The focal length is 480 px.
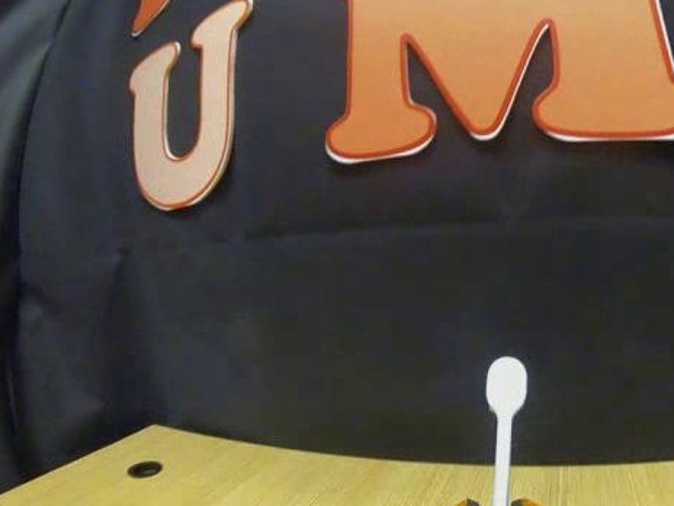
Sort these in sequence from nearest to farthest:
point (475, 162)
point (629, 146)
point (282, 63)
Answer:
point (629, 146), point (475, 162), point (282, 63)

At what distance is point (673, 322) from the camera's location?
1.123 ft

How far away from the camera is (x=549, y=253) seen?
15.63 inches

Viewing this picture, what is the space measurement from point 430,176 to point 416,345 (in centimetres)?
20.4

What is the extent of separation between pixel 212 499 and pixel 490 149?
516 millimetres

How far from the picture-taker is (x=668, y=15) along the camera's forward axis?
0.957 feet

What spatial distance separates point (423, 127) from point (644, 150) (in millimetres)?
212

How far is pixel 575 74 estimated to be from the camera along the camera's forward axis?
35.1cm

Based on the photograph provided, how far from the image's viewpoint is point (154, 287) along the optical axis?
2.414 feet

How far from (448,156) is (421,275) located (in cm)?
14.0

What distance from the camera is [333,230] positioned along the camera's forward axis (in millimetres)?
520

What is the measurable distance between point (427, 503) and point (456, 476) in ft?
0.221

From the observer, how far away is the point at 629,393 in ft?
1.227

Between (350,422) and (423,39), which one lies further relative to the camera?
(350,422)

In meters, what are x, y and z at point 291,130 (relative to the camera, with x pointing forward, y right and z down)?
(0.533, -0.061, -0.162)

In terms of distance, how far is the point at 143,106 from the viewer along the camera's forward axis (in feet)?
2.324

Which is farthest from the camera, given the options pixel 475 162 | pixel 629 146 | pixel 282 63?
pixel 282 63

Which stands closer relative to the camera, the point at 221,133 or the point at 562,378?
the point at 562,378

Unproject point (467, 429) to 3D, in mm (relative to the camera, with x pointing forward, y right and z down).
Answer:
(474, 139, 226)

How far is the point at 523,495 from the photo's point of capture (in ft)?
1.261

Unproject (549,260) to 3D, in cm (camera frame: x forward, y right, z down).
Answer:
(39.8, 19.6, 0.6)

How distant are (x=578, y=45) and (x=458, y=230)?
0.773ft

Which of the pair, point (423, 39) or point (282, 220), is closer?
point (423, 39)
